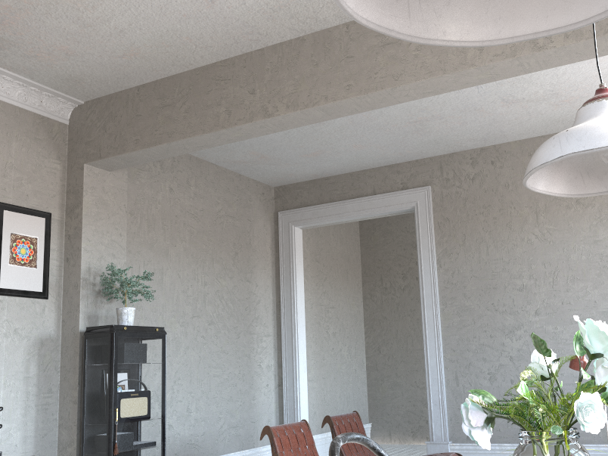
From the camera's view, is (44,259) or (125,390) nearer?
(125,390)

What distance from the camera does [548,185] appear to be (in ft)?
5.10

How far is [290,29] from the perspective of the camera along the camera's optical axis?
14.8 ft

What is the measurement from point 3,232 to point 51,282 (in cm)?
53

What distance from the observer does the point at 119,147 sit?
5.32 m

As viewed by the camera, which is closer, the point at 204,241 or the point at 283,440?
the point at 283,440

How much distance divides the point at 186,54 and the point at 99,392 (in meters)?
2.49

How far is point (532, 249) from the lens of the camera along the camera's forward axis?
256 inches

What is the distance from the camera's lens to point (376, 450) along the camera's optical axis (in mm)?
1684

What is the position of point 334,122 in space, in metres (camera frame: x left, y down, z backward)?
(-0.28, -0.97, -6.17)

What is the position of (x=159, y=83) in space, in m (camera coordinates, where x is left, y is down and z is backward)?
(1.09, -1.10, -5.20)

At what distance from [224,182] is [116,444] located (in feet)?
11.0

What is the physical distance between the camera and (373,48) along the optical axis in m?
4.27

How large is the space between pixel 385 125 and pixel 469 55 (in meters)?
2.36

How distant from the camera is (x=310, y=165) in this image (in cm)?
743

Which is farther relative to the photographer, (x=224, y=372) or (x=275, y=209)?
(x=275, y=209)

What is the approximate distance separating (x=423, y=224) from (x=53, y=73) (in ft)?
12.7

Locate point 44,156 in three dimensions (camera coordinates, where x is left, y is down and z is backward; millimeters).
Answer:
(2027, -554, -5416)

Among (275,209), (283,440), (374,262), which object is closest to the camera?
(283,440)

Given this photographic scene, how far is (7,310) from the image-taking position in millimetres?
4943

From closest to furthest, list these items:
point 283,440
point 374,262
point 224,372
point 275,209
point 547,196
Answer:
point 283,440, point 547,196, point 224,372, point 275,209, point 374,262

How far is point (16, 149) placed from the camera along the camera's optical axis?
521 centimetres

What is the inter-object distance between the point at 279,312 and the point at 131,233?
2.39m
